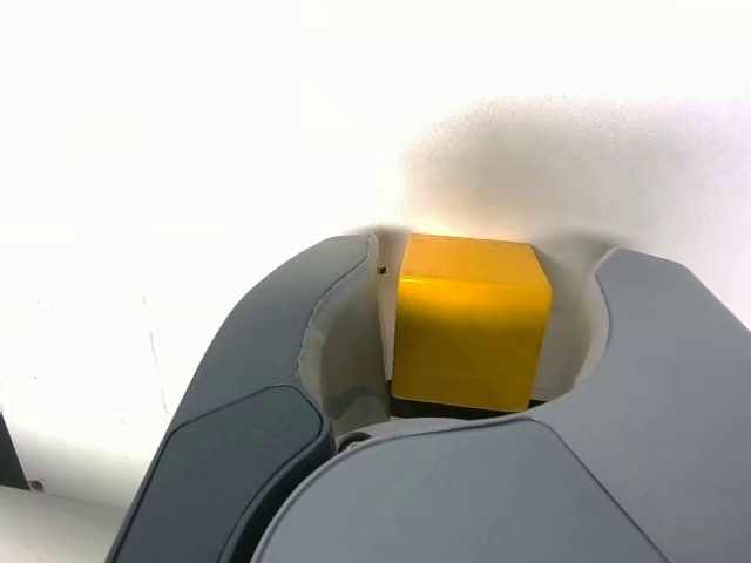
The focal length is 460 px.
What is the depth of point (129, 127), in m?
0.158
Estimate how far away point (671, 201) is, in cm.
14.1
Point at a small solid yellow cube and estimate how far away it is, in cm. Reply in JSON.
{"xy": [471, 321], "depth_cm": 11.8}
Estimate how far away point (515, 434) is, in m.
0.060
